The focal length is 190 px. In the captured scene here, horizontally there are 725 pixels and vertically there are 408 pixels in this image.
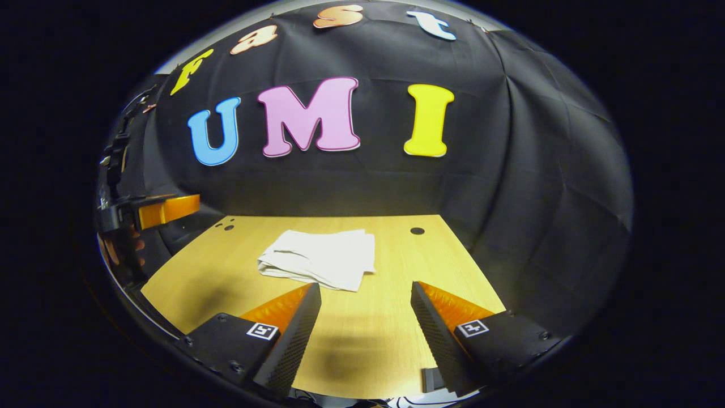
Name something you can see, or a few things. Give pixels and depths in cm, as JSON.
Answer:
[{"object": "white trousers", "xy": [320, 263], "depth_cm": 46.4}, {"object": "wooden table", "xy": [396, 339], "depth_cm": 26.0}]

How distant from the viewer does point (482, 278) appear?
375 millimetres

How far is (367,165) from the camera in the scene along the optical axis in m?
0.636

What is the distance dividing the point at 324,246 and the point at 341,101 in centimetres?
52.7

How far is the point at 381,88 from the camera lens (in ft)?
1.520

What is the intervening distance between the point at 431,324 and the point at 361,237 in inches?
19.40

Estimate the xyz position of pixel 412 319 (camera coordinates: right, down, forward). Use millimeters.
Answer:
(102, 266, 306)

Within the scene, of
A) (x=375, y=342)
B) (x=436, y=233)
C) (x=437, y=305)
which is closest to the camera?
(x=437, y=305)

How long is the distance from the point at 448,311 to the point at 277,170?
715 mm

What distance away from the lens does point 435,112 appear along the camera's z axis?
0.503 m

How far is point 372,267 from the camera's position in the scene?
0.469 meters

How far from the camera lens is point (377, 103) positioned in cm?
49.9

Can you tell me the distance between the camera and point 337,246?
0.525 m

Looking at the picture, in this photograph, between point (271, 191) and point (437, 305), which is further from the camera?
point (271, 191)

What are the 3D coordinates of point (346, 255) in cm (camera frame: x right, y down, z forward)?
(-4.8, 14.9, 49.0)

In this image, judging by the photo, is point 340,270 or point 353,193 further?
point 353,193

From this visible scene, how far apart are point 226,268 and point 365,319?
47.4 cm

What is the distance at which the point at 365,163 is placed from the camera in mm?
630
